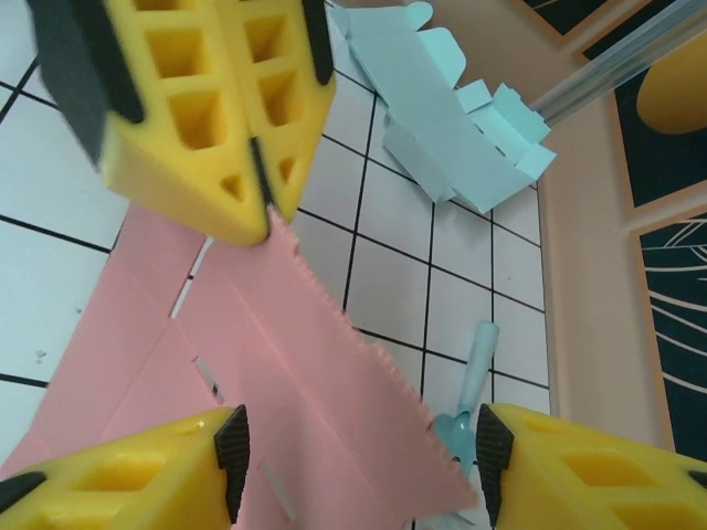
Out of point (140, 228) and the teal fork @ (470, 382), the one further from the camera is the teal fork @ (470, 382).
Out of point (518, 230) and the pink paper box @ (287, 375), the one further from the camera is point (518, 230).
Out of point (639, 335) and the blue paper box @ (453, 122), the one further from the camera is the blue paper box @ (453, 122).
Out of point (61, 345) and point (363, 224), the one further from the camera is point (363, 224).
Out of point (514, 483) and point (598, 131), the one further from the camera is point (598, 131).
